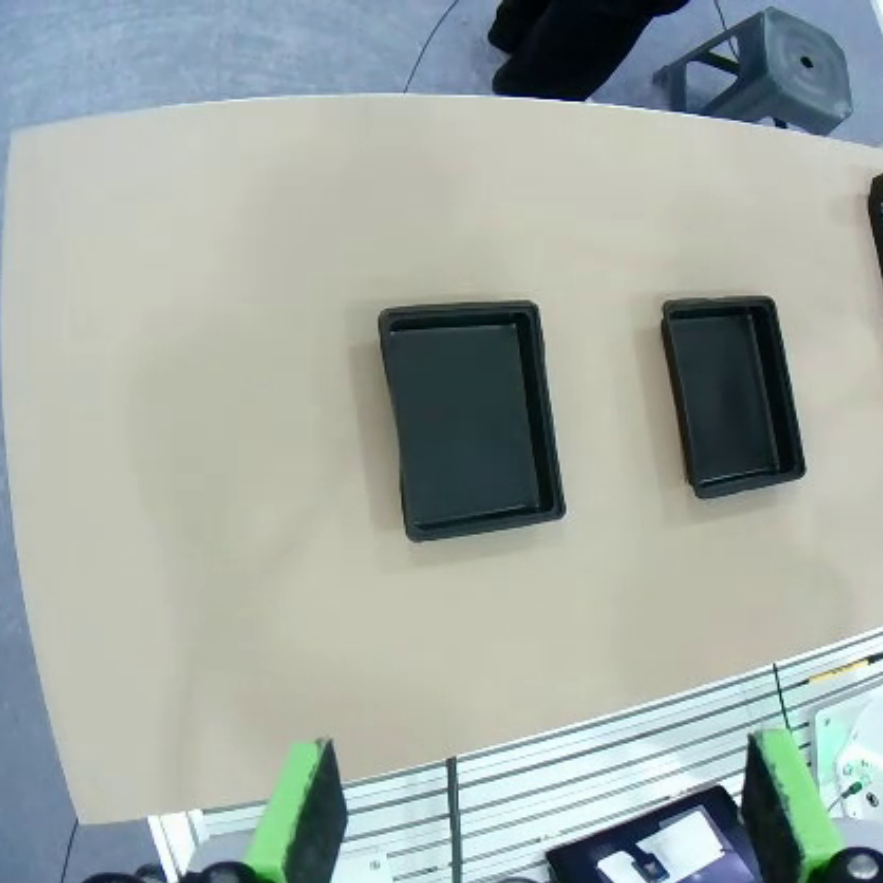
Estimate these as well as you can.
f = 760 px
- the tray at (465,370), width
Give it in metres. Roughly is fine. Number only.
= 0.13
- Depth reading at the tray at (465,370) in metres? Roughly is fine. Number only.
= 0.64
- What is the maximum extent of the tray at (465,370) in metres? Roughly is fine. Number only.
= 0.19
